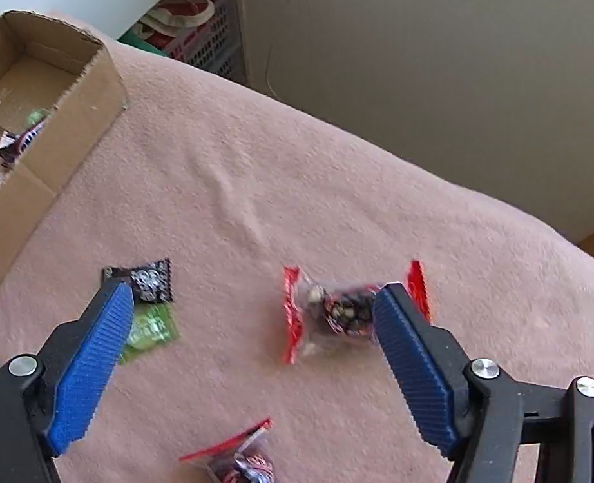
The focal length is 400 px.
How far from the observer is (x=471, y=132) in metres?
0.701

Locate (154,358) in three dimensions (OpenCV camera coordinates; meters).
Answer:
(-0.083, 0.072, 0.221)

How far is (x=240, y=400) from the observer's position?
216 mm

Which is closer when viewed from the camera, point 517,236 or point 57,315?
point 57,315

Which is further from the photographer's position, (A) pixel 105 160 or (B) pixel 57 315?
(A) pixel 105 160

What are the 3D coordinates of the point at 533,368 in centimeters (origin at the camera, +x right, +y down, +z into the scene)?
(15.7, 8.8, 22.0)

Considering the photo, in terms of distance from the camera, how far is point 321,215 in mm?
252

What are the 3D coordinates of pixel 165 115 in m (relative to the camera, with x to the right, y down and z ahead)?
(-0.097, -0.092, 0.273)

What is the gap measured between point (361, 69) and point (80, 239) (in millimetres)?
627

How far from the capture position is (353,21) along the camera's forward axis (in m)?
0.610

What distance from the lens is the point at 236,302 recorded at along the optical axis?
0.234 m

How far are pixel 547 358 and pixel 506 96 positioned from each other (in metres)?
0.524

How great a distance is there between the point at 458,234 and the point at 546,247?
73 millimetres

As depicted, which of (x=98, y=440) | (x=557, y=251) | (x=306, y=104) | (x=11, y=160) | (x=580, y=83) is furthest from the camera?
(x=306, y=104)

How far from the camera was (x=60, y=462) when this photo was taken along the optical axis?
0.192 m

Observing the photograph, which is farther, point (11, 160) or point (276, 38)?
point (276, 38)

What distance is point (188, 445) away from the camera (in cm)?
20.6

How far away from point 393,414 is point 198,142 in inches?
8.66

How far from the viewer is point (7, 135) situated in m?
0.235

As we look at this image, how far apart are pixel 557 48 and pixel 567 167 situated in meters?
0.268

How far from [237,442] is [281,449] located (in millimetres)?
31

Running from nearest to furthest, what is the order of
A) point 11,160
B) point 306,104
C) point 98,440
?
point 98,440 < point 11,160 < point 306,104

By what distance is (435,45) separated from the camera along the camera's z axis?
0.574 metres
